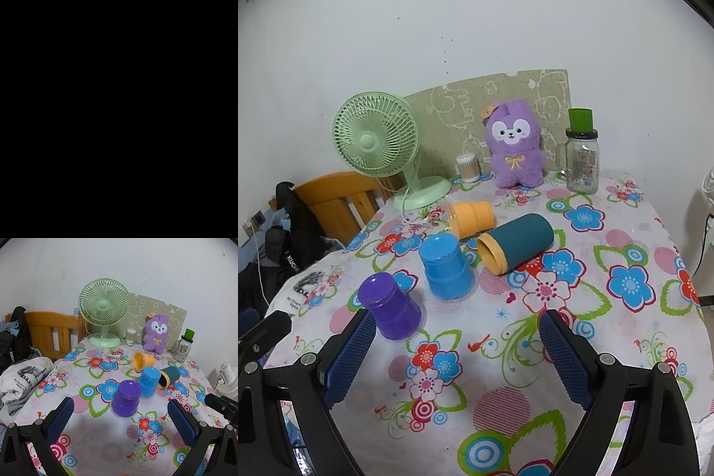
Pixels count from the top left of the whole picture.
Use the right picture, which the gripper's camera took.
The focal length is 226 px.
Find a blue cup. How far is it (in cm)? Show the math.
Position in the image: (446, 269)
Endpoints: (435, 234), (457, 298)
Apparent span = √((457 - 435)² + (298 - 234)²) = 68 px
True span ≈ 9.3 cm
Distance from the camera = focal length × true span / apparent span = 226 × 9.3 / 68 = 30.9 cm
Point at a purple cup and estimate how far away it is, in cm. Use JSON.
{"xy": [391, 307], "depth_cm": 25.6}
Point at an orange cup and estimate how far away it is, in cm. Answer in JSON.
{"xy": [472, 219], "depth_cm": 37.9}
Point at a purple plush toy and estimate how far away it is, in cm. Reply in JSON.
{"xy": [513, 143], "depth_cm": 46.5}
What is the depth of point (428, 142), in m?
0.619
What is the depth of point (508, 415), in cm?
18.0
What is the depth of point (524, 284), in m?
0.307
